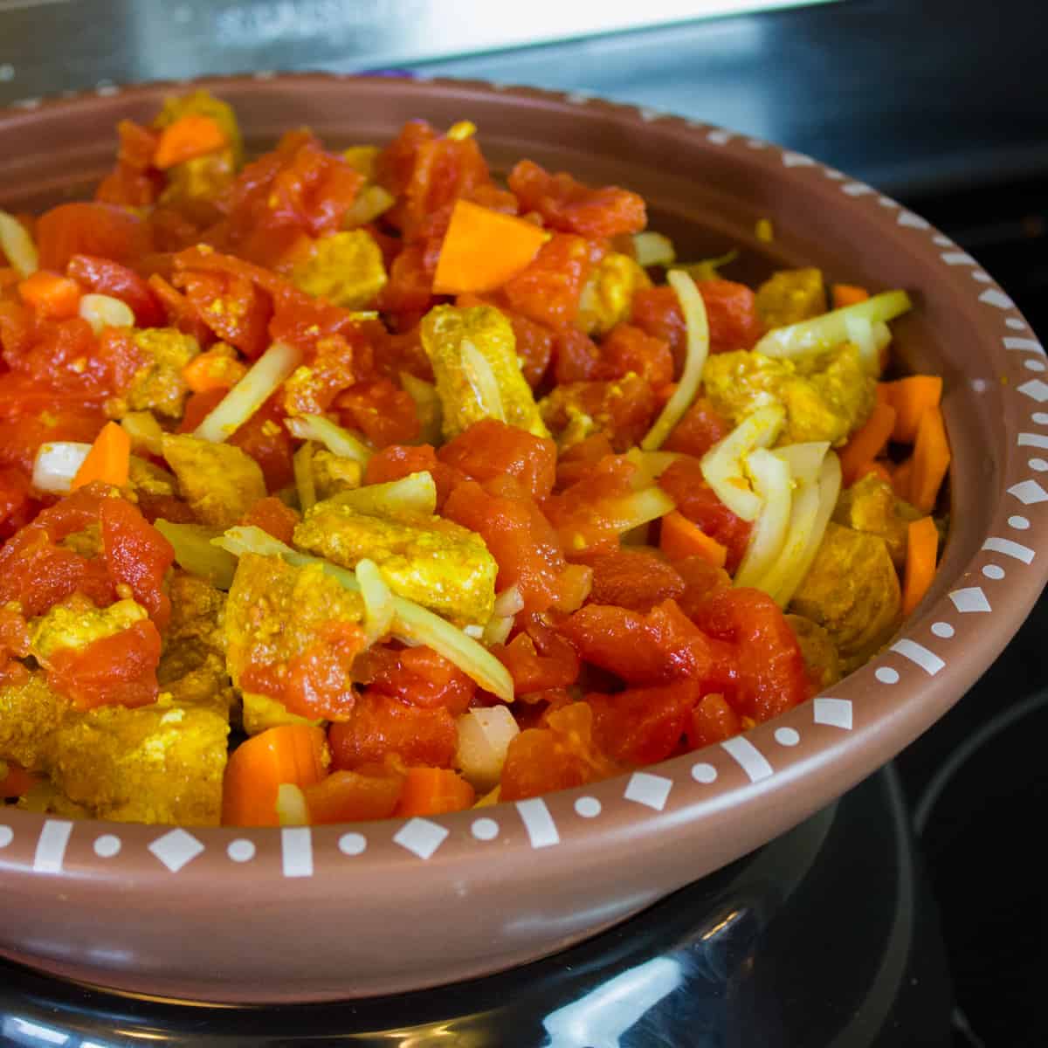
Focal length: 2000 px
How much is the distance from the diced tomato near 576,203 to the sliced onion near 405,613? around 15.3cm
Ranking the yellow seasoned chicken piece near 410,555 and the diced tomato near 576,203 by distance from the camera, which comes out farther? the diced tomato
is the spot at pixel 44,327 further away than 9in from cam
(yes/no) yes
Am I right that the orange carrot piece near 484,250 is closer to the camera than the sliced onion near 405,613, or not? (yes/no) no
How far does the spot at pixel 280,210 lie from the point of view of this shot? around 49.7cm
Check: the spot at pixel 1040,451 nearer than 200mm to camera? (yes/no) no
